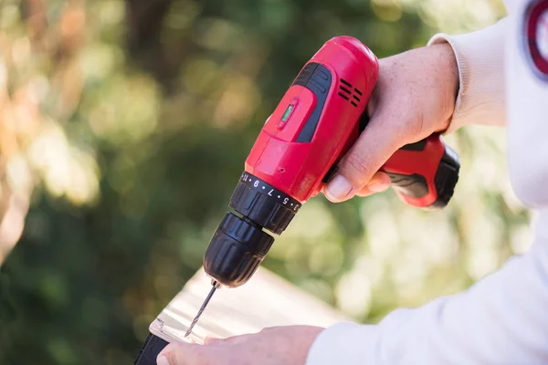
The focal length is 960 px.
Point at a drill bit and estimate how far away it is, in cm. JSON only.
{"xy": [203, 307], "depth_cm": 69.1}
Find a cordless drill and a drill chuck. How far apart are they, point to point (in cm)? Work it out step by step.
Cordless drill: at (315, 160), depth ≈ 67.6 cm
Drill chuck: at (247, 231), depth ≈ 66.7 cm
Gap across the image ≈ 6.9 cm
Depth gap = 67.6 - 66.7 = 0.9 cm
Straight-line distance = √(gap across the image² + depth gap²) = √(6.9² + 0.9²) = 7.0 cm
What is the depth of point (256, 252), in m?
0.672
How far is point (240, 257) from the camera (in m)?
0.664
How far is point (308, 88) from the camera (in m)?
0.684
